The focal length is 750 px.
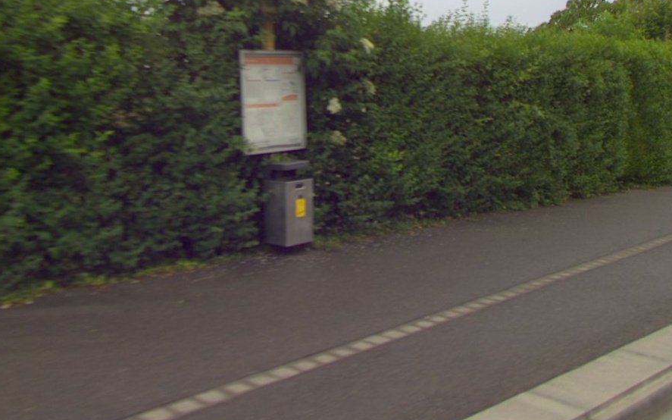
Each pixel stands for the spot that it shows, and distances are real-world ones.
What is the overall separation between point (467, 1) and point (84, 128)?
657cm

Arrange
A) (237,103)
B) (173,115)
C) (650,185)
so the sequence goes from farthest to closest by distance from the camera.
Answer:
(650,185), (237,103), (173,115)

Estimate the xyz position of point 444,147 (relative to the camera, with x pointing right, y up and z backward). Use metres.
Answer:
(1.24, 0.71, -8.90)

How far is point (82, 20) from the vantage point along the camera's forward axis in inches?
202

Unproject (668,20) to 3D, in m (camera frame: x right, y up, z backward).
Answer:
(7.16, 3.98, -16.80)

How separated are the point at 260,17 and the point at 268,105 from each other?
0.76 metres

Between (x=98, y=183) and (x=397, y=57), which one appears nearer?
(x=98, y=183)

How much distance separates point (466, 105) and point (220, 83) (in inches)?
150

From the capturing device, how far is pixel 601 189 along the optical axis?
39.0 ft

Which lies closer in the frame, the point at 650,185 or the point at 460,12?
the point at 460,12

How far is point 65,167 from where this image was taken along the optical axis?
5.44 m

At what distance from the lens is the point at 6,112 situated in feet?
15.9

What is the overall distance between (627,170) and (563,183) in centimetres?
200

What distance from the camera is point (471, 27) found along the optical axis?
9.50 metres

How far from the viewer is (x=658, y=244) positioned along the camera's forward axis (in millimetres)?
7892

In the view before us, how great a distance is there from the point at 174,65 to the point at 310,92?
5.25ft

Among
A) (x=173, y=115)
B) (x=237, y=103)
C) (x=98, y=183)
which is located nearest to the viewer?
(x=98, y=183)

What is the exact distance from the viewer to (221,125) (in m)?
6.10

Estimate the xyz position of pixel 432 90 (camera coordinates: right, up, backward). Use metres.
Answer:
(1.03, 1.24, -8.15)

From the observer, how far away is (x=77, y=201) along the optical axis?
557cm

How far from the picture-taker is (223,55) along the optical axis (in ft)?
20.4

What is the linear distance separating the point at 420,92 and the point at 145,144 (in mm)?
3410

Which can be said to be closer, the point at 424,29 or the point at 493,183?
the point at 424,29
